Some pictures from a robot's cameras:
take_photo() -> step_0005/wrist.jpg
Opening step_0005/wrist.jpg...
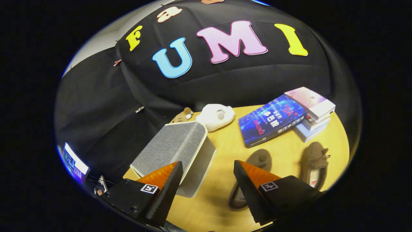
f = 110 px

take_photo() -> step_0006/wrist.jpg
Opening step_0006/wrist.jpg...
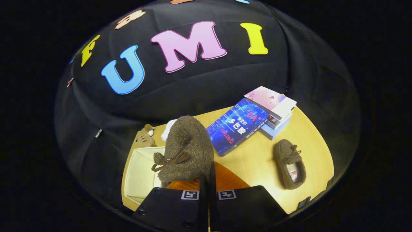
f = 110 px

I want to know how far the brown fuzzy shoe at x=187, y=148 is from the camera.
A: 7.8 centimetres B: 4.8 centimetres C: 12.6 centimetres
C
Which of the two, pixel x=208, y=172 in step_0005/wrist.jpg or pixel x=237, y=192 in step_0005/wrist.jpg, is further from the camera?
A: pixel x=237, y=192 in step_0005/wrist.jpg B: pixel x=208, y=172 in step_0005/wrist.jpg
B
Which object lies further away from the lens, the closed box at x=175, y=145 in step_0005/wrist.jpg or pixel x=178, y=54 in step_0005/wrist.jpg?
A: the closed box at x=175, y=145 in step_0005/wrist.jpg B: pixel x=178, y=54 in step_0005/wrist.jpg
B
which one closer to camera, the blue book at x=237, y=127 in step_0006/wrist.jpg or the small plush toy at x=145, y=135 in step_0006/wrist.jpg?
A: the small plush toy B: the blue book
B
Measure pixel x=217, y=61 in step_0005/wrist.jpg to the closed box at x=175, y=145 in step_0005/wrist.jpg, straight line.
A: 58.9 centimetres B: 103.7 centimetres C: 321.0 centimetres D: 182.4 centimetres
A
